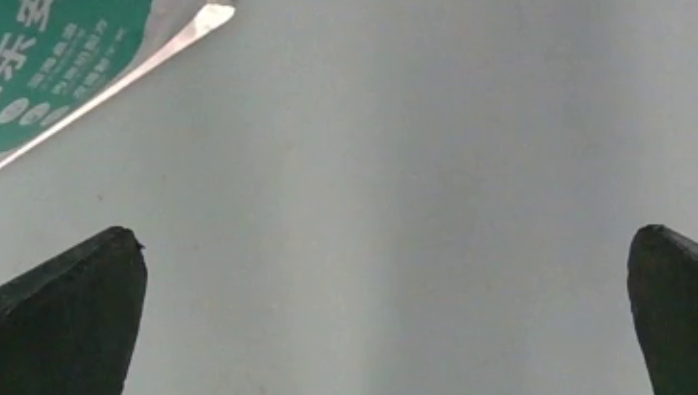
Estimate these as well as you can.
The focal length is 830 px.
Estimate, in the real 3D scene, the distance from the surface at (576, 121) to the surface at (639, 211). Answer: Somewhere around 48 mm.
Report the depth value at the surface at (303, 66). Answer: I'd estimate 371 mm.
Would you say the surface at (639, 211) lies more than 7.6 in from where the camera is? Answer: yes
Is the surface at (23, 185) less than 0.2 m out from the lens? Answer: no
